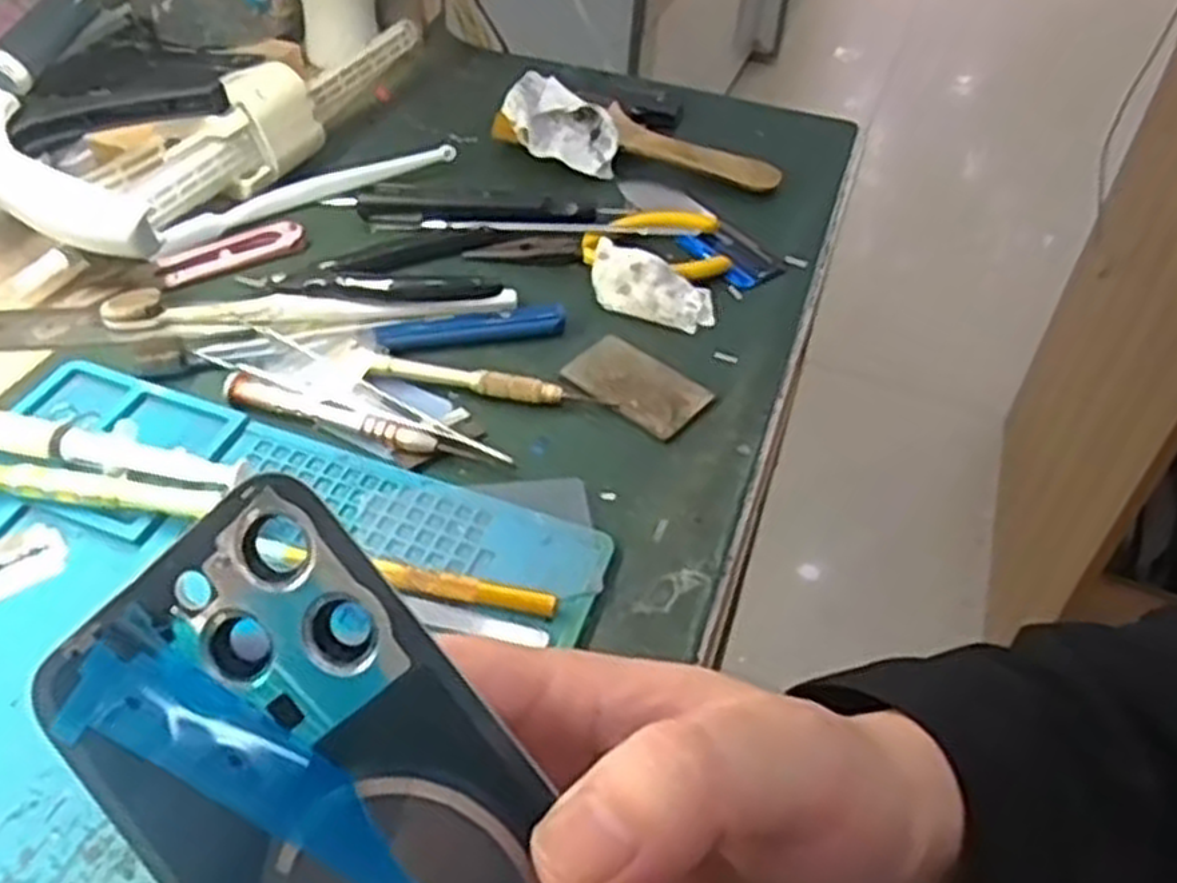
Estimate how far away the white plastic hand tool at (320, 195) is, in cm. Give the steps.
Edges: (159, 243), (452, 145)
Real size across the line of sight ≈ 16.5 cm
Size in the image = √((452 − 159)² + (243 − 145)²) = 309 px
Focal length ≈ 990 px
Distance = focal length × real size ÷ size in the image = 990 × 16.5 ÷ 309 = 52.9 cm
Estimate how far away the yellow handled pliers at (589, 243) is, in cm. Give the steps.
Edges: (476, 250), (727, 270)
Real size across the line of sight ≈ 13.0 cm
Size in the image = √((727 − 476)² + (270 − 250)²) = 252 px
Distance = focal length × real size ÷ size in the image = 990 × 13.0 ÷ 252 = 51.1 cm
